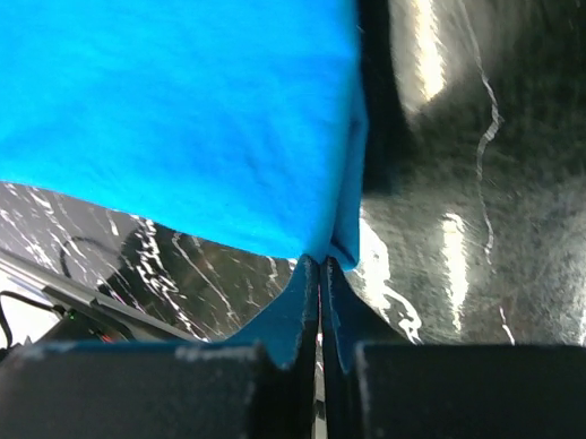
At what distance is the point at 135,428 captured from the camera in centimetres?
3.2

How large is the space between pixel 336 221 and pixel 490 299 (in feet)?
0.21

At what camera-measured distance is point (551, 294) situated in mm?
143

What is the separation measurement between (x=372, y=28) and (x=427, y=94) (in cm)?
2.4

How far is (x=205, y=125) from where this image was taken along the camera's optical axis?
6.46 inches

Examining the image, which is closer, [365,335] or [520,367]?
[520,367]

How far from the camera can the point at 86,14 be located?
0.16 m

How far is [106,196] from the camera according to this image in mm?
223

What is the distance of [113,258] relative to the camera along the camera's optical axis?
1.271ft

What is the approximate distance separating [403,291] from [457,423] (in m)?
0.16

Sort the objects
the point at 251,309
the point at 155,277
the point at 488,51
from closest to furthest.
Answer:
the point at 488,51 < the point at 251,309 < the point at 155,277

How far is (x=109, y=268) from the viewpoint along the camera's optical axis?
1.360ft

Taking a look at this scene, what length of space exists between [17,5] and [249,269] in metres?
0.16

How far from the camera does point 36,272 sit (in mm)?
627

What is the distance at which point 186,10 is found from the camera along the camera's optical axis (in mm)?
138

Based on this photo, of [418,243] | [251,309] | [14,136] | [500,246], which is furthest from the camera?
[251,309]

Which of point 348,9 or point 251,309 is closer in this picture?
point 348,9

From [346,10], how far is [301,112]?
3.5cm

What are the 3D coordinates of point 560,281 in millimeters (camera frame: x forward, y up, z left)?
(137, -20, -86)

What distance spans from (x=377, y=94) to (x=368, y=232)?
0.202ft

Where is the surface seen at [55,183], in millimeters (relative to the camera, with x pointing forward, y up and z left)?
(237, 19, 123)

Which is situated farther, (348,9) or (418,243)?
(418,243)

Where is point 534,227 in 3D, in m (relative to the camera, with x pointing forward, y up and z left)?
(0.130, -0.003, -0.074)
